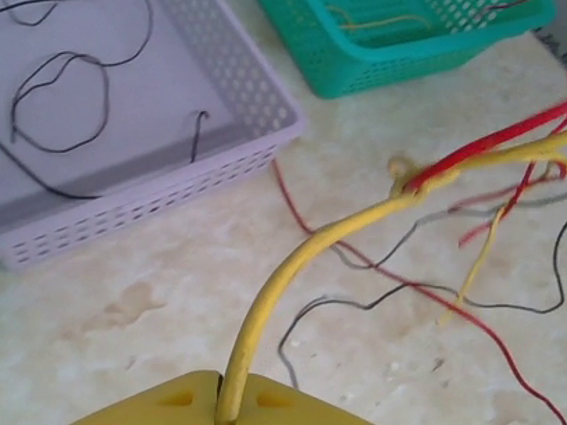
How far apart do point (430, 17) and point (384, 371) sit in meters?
0.423

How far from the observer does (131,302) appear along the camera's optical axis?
0.405 m

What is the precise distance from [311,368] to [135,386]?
5.26 inches

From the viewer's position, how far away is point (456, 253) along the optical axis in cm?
51.7

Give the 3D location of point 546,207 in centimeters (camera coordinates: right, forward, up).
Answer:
(26.1, 57.7, 0.5)

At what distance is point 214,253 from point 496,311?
0.252 m

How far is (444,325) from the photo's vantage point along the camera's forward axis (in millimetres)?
477

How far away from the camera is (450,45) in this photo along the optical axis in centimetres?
48.8

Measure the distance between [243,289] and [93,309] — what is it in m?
0.118

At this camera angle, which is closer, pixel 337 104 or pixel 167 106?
pixel 167 106

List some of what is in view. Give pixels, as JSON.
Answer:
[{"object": "knot", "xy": [407, 172]}, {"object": "loose black cable", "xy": [63, 71]}, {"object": "red cable", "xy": [509, 134]}, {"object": "yellow cable", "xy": [292, 267]}]

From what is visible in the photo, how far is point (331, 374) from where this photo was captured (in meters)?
0.428

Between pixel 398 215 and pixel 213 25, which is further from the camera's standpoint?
pixel 398 215

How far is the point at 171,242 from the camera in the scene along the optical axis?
43.8cm

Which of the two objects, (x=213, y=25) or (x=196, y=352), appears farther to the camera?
(x=213, y=25)

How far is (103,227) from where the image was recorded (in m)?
0.397

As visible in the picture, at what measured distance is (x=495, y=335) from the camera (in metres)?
0.487

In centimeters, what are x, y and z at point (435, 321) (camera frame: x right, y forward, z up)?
(12.6, 47.7, -9.1)
